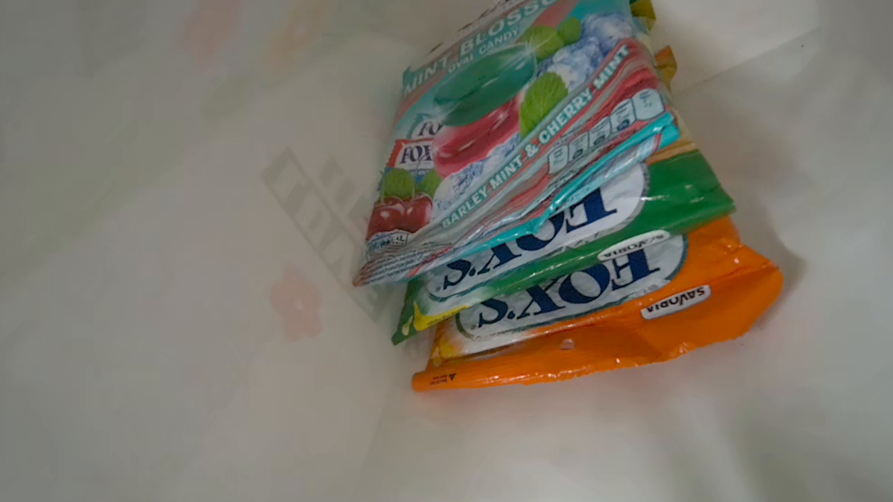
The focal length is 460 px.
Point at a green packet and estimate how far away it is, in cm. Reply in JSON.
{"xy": [666, 198], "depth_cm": 15.3}
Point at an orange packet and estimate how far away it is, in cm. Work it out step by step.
Location: (707, 301)
Edge pixels: (412, 387), (772, 262)
Size in the image = sqrt((772 - 412)^2 + (387 - 262)^2) = 381 px
True size ≈ 13.8 cm
Depth = focal length * true size / size in the image = 460 * 13.8 / 381 = 16.7 cm
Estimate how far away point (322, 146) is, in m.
0.20
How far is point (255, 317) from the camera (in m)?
0.16
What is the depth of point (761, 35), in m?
0.23
